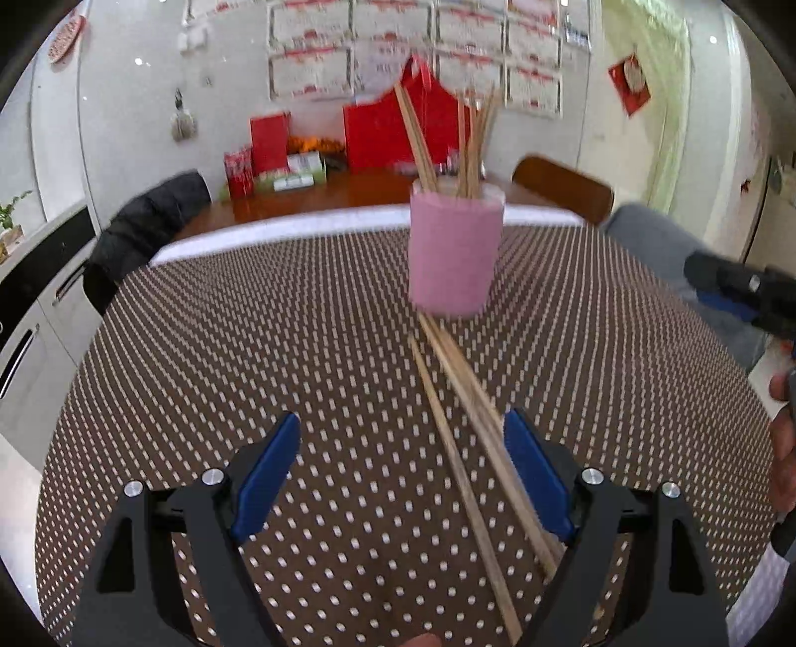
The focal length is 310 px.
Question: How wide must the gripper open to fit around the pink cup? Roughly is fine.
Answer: 80 millimeters

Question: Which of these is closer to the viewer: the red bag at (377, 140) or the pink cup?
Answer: The pink cup

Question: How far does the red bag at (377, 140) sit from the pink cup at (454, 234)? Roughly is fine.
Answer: 680 millimeters

